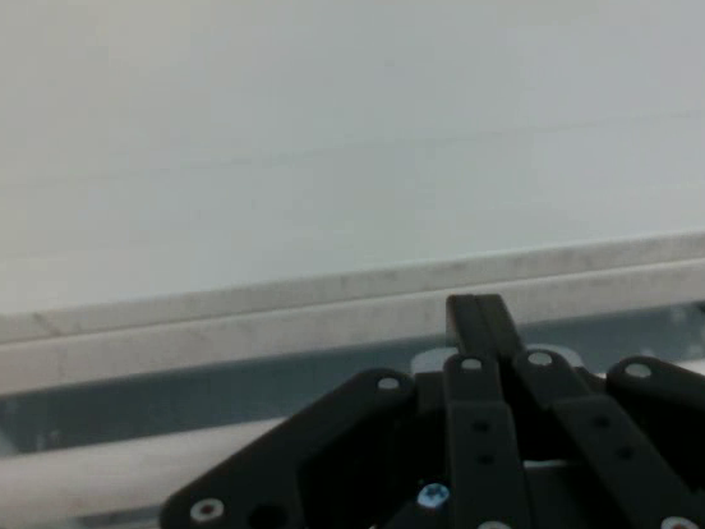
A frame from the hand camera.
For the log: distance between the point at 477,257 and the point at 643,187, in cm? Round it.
7 cm

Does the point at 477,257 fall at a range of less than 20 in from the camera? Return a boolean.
true

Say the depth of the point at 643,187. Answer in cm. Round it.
26 cm

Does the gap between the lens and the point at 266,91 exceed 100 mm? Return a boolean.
true

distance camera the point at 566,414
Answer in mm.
121 mm

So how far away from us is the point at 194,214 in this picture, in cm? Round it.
25 cm

